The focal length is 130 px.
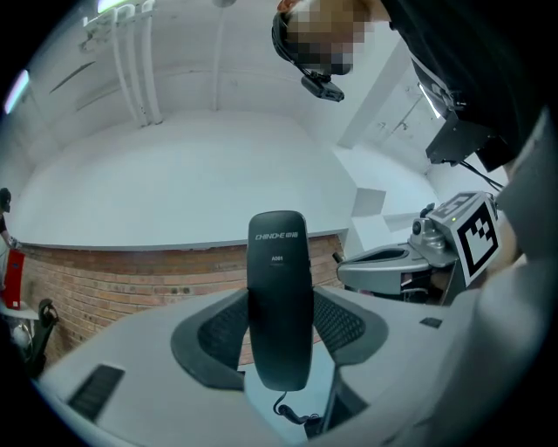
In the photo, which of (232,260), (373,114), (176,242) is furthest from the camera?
(373,114)

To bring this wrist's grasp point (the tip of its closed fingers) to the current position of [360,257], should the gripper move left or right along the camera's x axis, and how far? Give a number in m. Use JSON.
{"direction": "right", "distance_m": 0.099}

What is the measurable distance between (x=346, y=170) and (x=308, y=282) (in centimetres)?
97.6

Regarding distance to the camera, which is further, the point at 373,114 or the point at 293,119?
the point at 293,119

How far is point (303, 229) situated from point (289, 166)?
1.021 m

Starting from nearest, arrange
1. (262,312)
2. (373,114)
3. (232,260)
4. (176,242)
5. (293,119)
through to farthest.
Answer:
(262,312) < (176,242) < (232,260) < (373,114) < (293,119)

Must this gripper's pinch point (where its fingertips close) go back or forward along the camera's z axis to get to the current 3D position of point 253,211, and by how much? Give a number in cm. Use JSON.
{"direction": "forward", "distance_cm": 62.8}

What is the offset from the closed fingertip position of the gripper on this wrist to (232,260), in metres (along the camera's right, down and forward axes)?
(-0.268, 0.170, 0.607)

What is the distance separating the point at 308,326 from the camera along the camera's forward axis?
3.30 inches

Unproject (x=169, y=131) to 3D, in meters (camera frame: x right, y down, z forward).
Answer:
(-1.026, -0.860, 0.890)

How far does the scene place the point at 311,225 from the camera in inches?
31.63

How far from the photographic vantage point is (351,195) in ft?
2.724

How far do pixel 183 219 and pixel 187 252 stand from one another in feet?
0.652

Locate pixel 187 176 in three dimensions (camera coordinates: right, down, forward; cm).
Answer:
(-57.6, -28.9, 72.6)

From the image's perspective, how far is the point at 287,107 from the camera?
1447 mm

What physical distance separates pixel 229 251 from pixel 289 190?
0.554 metres

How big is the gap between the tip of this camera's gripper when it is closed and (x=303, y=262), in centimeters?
3.0

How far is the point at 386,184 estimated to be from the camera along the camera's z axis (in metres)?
1.408

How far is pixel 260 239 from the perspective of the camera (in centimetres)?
10.0

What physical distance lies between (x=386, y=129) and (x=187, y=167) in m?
3.244

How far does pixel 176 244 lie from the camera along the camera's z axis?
54.9cm

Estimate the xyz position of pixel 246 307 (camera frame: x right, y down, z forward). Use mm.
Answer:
(-23, 64, 86)

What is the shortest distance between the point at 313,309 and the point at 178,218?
0.760 m

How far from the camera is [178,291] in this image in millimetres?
558

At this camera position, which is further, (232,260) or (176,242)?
(232,260)

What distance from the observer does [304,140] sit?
51.45 inches

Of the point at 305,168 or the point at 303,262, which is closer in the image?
the point at 303,262
